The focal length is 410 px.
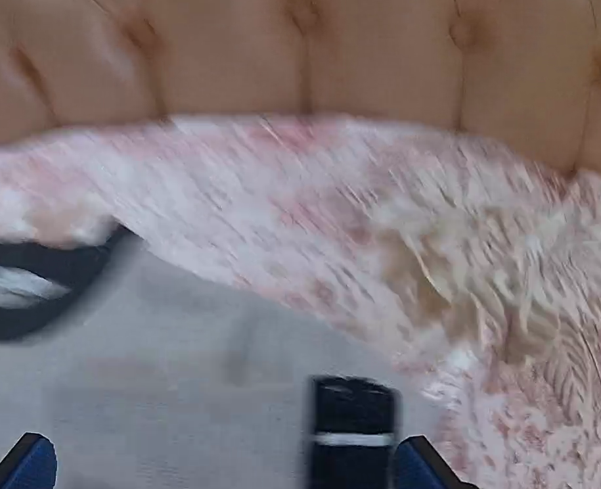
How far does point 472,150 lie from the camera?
0.304 metres

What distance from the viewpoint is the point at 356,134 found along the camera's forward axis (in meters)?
0.301

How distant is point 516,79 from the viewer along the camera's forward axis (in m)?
0.303

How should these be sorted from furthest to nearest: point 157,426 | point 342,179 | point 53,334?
1. point 342,179
2. point 53,334
3. point 157,426

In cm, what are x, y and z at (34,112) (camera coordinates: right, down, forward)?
(-27.3, -15.6, 35.0)

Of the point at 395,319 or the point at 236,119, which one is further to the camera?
the point at 236,119

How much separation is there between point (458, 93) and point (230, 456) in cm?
33.6

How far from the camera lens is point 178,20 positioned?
0.961ft

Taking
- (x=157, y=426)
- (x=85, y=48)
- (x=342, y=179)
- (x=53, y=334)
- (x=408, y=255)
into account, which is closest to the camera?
(x=157, y=426)

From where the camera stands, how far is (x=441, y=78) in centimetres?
31.7

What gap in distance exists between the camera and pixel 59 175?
0.282m

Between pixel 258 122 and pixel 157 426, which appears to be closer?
pixel 157 426

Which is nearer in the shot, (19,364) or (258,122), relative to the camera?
(19,364)

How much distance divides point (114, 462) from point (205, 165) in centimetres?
20.1

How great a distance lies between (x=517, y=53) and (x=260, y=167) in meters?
0.250

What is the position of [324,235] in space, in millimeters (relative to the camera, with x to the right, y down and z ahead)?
(12, -5, 212)

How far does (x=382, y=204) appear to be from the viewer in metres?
0.233

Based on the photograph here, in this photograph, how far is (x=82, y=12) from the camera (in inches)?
10.98

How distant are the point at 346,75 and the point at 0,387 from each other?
1.086ft

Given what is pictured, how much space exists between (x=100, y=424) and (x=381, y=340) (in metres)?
0.117

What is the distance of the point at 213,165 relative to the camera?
0.878ft

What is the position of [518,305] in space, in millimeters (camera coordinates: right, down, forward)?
(110, 25, 179)

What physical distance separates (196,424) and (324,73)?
0.296 meters
